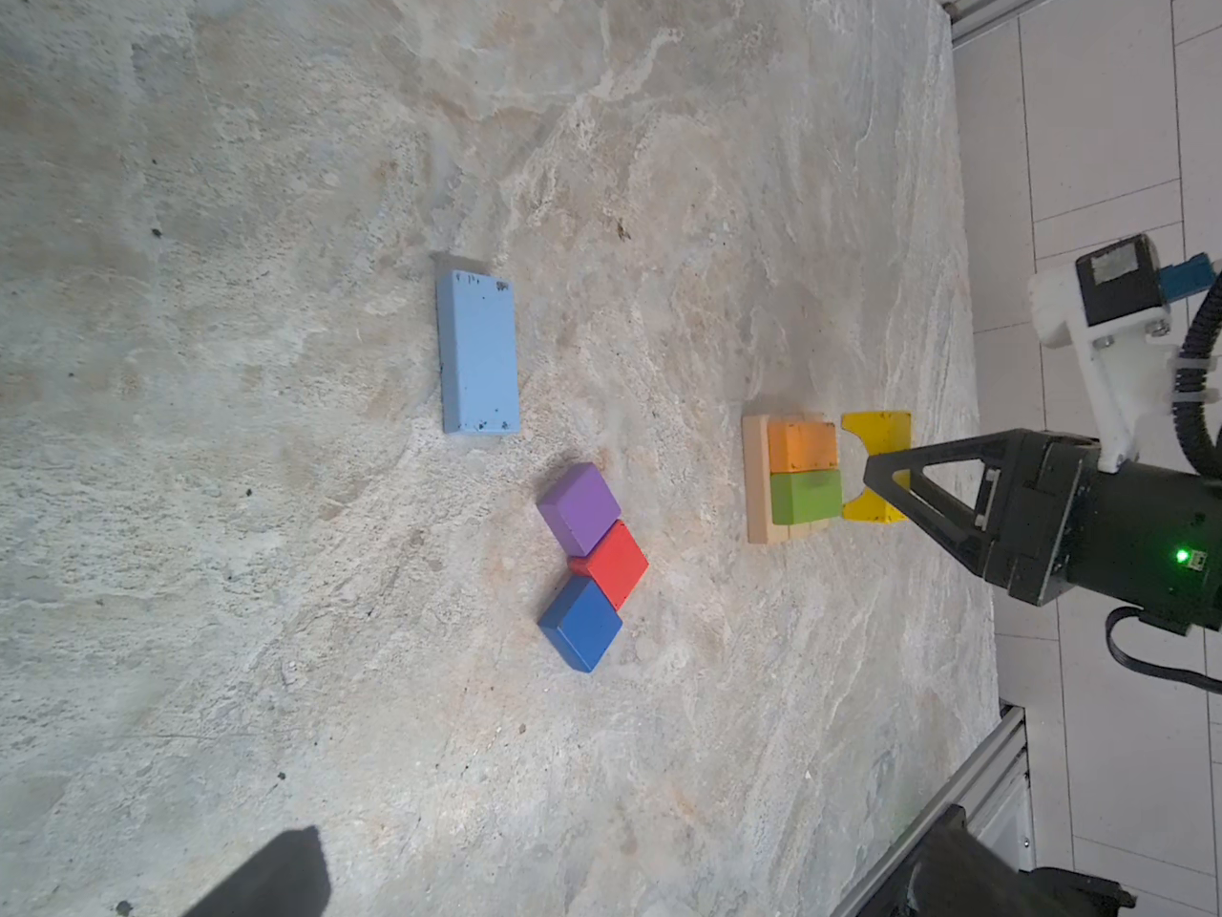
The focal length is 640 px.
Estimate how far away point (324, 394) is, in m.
0.234
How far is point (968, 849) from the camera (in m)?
0.085
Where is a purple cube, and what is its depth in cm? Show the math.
Position in the image: (581, 511)
Opposite edges: (555, 535), (606, 484)
Size in the image = √((606 − 555)² + (535 − 484)²) = 72 px
True size ≈ 3.3 cm
Distance from the camera = focal length × true size ÷ size in the image = 640 × 3.3 ÷ 72 = 29.3 cm
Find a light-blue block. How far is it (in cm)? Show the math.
Position in the image: (479, 383)
Opposite edges: (440, 353), (515, 349)
Size in the image = √((515 − 440)² + (353 − 349)²) = 75 px
True size ≈ 3.1 cm
Distance from the camera = focal length × true size ÷ size in the image = 640 × 3.1 ÷ 75 = 26.5 cm
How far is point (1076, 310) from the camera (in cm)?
28.3
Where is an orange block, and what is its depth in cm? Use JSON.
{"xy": [804, 443], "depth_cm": 40.1}
